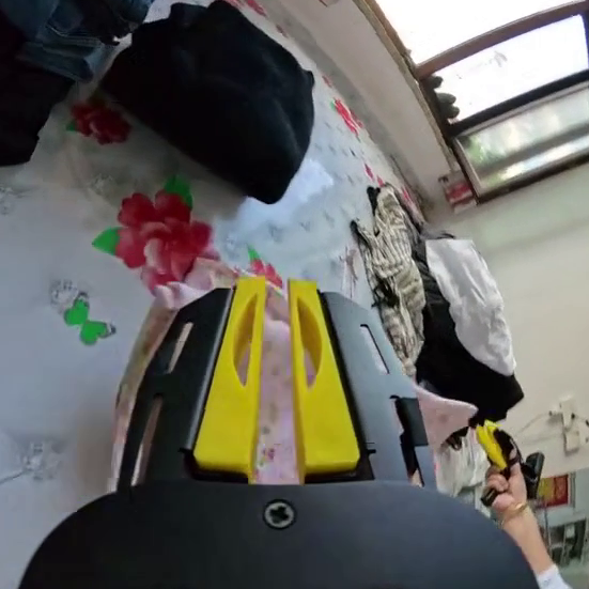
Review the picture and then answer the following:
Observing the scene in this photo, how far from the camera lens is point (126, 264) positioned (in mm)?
339

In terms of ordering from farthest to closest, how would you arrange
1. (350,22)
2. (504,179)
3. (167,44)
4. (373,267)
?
(504,179), (350,22), (373,267), (167,44)

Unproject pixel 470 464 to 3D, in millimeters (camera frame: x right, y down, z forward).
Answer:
(1117, 1080, 1548)

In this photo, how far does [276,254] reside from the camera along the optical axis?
59.4 cm

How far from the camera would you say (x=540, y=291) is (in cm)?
187.6

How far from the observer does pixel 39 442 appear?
0.665ft

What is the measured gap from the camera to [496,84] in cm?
177.4

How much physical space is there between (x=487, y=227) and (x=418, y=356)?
1.873 meters

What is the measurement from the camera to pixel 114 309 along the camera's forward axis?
31.1cm

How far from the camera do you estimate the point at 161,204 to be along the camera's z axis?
0.403 m

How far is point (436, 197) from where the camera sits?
2.458 metres

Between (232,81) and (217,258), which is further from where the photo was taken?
(217,258)

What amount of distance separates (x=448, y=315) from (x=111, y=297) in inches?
42.78

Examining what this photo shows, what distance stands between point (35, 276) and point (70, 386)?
12.0cm

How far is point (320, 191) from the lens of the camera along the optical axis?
856mm

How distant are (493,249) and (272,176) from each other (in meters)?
2.450

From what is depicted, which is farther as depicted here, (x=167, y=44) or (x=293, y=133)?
(x=293, y=133)

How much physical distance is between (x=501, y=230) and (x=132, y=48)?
2.726 meters

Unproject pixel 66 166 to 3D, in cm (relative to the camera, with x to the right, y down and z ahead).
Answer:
(-28.9, -16.0, 29.3)

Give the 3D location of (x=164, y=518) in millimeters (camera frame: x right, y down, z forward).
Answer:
(-24, 43, 45)

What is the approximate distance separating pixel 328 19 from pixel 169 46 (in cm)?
161.0

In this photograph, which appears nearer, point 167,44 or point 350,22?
point 167,44

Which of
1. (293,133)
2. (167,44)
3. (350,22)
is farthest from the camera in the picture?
(350,22)
